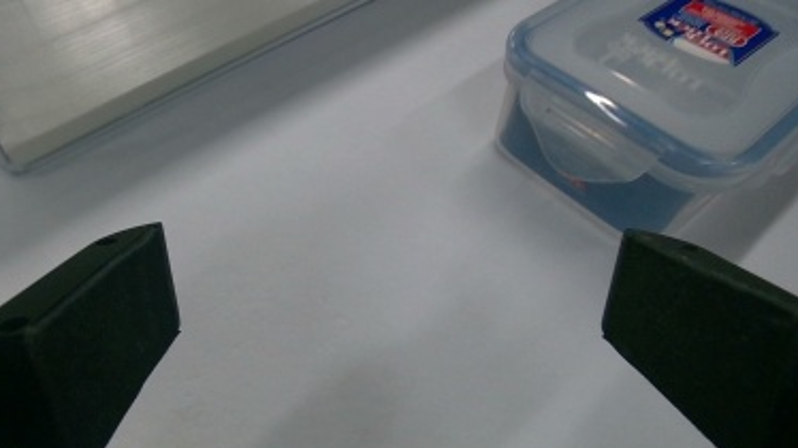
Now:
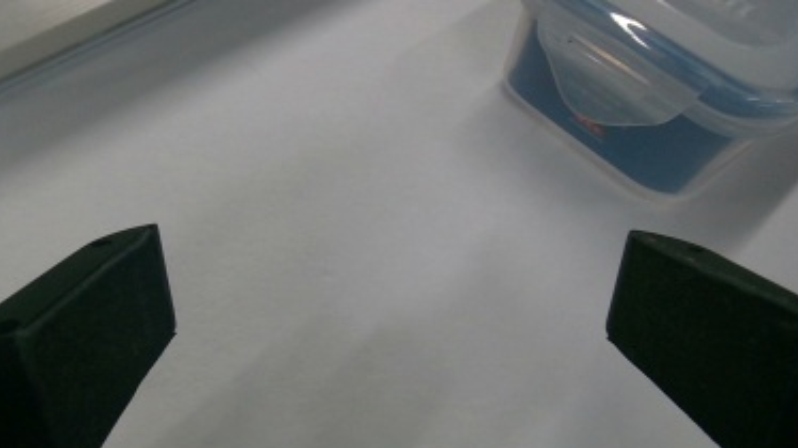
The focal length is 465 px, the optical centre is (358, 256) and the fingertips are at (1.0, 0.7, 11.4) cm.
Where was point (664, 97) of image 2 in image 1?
[630, 159]
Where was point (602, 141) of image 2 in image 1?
[585, 195]
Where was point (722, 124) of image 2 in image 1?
[682, 182]
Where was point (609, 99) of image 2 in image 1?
[585, 159]
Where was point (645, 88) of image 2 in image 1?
[613, 151]
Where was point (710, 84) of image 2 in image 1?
[667, 149]
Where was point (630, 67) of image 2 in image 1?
[598, 133]
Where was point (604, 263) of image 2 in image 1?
[590, 300]
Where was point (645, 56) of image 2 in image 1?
[610, 125]
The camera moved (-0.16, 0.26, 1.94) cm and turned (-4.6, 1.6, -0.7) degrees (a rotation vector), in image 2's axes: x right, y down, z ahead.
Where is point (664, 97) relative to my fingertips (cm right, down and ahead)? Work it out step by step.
Match in image 1: (630, 159)
Lens distortion: small
With the camera's turn undone = (630, 159) rotated by (4.6, -1.6, 0.7) degrees = (619, 124)
Parallax in x = 619 − 664 = -45 px
Pixels from centre = 619 − 358 = 261 px
Depth = (focal length × move right − pixels from centre × move ahead) / parallax = (465 × (-0.16) − 261 × 1.94) / (-45) = (-74.4 − 506.34) / (-45) = -580.74 / (-45) = 12.9 cm
Right of the camera = (x − centre x) × depth / focal length = (664 − 358) × 12.9 / 465 = 8.5 cm
Down from the camera = (y − centre y) × depth / focal length = (97 − 256) × 12.9 / 465 = -4.4 cm
From the fingertips = (right, down, depth) − fingertips = (8.5, -4.4, 12.9) − (1.0, 0.7, 11.4) = (7.5, -5.1, 1.5) cm
Between the fingers? no
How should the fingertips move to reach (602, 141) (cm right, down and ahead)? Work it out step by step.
Match in image 1: (585, 195)
Lens distortion: small
With the camera's turn undone = (585, 195) rotated by (4.6, -1.6, 0.7) degrees = (573, 160)
Parallax in x = 573 − 602 = -29 px
Pixels from centre = 573 − 358 = 215 px
Depth = (focal length × move right − pixels from centre × move ahead) / parallax = (465 × (-0.16) − 215 × 1.94) / (-29) = (-74.4 − 417.1) / (-29) = -491.5 / (-29) = 16.9 cm
Right of the camera = (x − centre x) × depth / focal length = (602 − 358) × 16.9 / 465 = 8.9 cm
Down from the camera = (y − centre y) × depth / focal length = (141 − 256) × 16.9 / 465 = -4.2 cm
From the fingertips = (right, down, depth) − fingertips = (8.9, -4.2, 16.9) − (1.0, 0.7, 11.4) = (7.9, -4.9, 5.5) cm
Between the fingers? no
